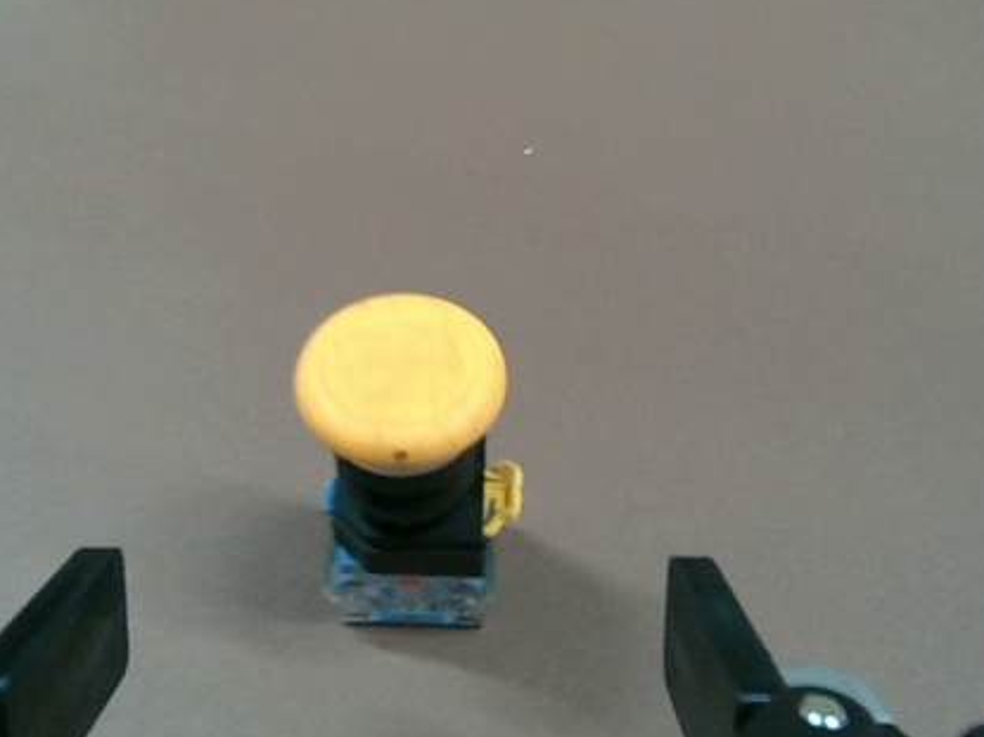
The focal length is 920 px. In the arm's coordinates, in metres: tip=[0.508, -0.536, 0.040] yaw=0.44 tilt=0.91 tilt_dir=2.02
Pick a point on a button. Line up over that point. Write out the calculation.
Button: at (401, 423)
Going straight down, the gripper lands at: (412, 704)
Error right in the image ≈ 0.002 m
Error up in the image ≈ 0.020 m
Image right, in the arm's axes = (cos(yaw), sin(yaw)) = (cos(0.44), sin(0.44)) = (0.905, 0.426)
Image up, in the arm's axes = (-sin(yaw), cos(yaw)) = (-0.426, 0.905)
Move = error right * image right + error up * image up = 0.002 * (0.905, 0.426) + 0.020 * (-0.426, 0.905) = (-0.007, 0.019) m
Target = tip + move = (0.508, -0.536) + (-0.007, 0.019) = (0.501, -0.517) m
Distance to move = sqrt((-0.007)^2 + 0.019^2) = 0.02025 m
Lined up to begin with (within 0.02 m)? 0.02025 >= 0.02, so no
